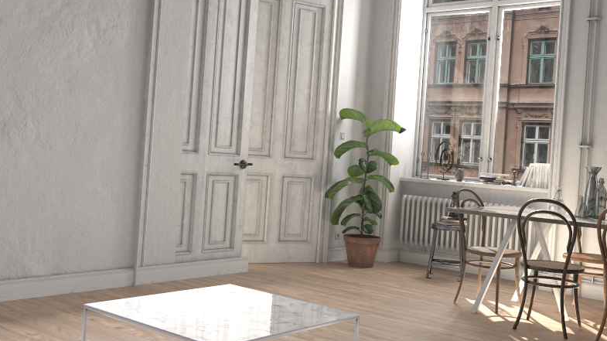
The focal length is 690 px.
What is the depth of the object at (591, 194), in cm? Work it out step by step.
Endpoints: (593, 166), (589, 217)
Actual size ~ 38.7 cm
Size in pixels = sqrt((593 - 589)**2 + (217 - 166)**2) = 51 px
Depth = focal length * actual size / size in pixels = 690 * 38.7 / 51 = 523.6 cm
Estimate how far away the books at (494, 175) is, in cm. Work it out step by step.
Endpoints: (479, 174), (510, 174)
Actual size ~ 32.3 cm
Size in pixels = 510 - 479 = 31 px
Depth = focal length * actual size / size in pixels = 690 * 32.3 / 31 = 718.9 cm
